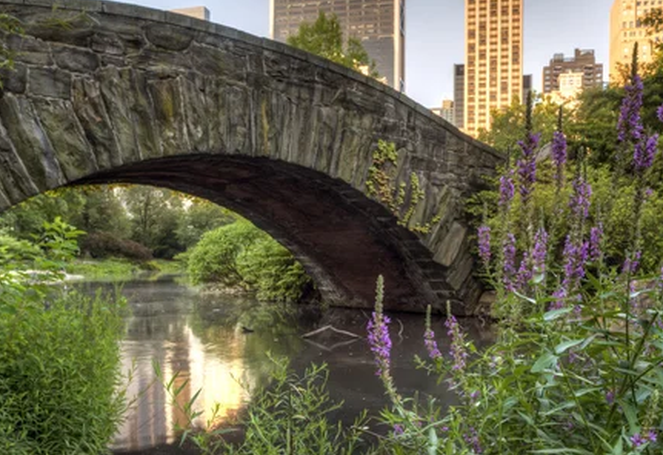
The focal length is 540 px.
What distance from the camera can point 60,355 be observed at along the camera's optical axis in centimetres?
255

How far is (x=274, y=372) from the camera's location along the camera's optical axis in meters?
1.47

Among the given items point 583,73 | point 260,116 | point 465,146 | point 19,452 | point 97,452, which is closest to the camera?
point 19,452

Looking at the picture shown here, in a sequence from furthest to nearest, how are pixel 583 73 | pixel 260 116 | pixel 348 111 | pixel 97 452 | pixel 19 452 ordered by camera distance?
pixel 583 73 > pixel 348 111 > pixel 260 116 > pixel 97 452 > pixel 19 452

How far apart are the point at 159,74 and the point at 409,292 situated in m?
6.05

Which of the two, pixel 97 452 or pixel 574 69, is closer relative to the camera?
pixel 97 452

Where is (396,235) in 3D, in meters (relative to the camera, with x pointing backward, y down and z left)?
(-7.28, 0.11, -0.88)

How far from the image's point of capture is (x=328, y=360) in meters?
5.78

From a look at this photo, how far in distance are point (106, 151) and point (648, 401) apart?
3565 millimetres

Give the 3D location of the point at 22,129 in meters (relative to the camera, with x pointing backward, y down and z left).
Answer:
(-3.36, -0.60, 1.89)

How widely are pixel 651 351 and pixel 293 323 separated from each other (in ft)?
24.2

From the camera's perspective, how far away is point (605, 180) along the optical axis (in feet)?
24.7

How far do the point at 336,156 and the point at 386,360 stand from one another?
4.14 metres

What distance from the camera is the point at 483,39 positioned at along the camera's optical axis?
253 feet

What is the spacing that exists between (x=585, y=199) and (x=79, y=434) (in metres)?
2.33

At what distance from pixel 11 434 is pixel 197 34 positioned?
3.13 metres

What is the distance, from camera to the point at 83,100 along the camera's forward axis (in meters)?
3.65

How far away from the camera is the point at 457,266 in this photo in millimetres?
7728

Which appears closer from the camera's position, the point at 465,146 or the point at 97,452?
the point at 97,452

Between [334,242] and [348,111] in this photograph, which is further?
[334,242]

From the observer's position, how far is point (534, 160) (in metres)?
1.75

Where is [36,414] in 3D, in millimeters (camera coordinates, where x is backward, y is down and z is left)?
(-2329, 768, 1217)

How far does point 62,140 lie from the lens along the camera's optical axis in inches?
140
